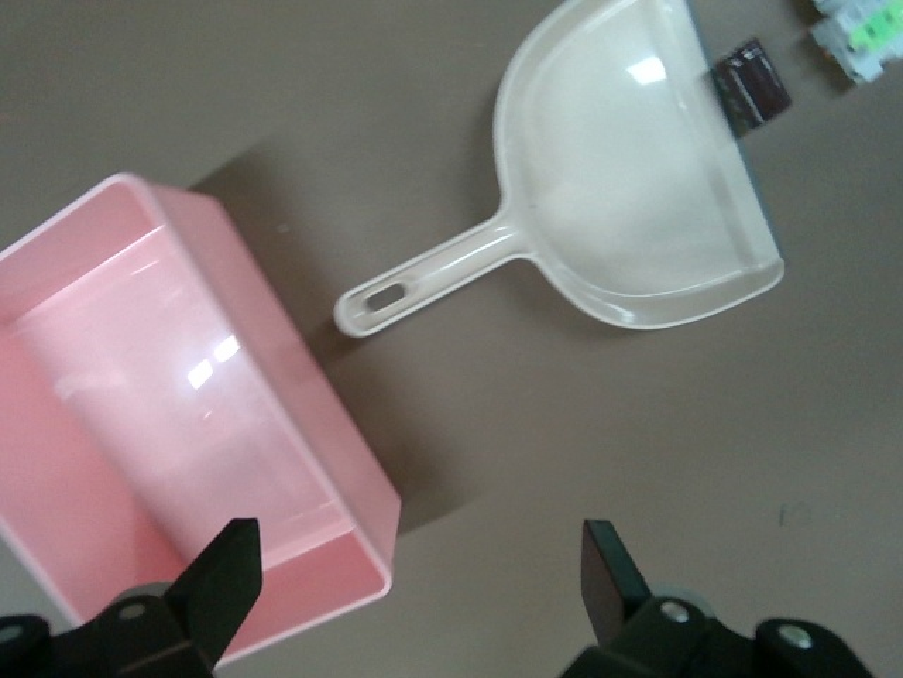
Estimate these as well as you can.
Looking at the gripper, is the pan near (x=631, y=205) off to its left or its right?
right
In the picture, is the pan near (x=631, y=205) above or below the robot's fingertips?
above
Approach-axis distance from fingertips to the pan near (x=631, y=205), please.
approx. 245mm
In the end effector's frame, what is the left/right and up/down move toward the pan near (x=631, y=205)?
137mm right, 143mm up
